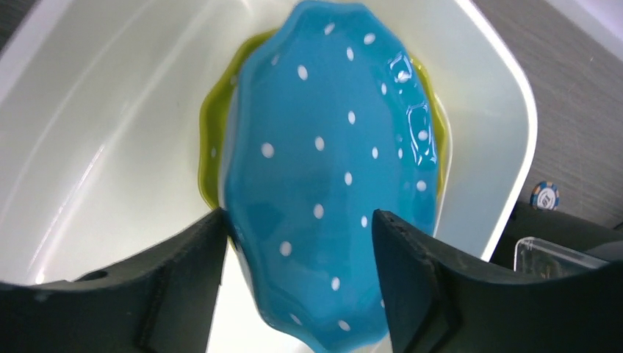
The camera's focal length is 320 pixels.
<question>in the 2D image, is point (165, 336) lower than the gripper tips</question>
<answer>Yes.</answer>
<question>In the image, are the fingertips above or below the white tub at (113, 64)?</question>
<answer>Below.</answer>
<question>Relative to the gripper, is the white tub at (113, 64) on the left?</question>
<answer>Yes.</answer>
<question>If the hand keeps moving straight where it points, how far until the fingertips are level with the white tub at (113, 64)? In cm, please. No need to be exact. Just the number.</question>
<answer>8</answer>
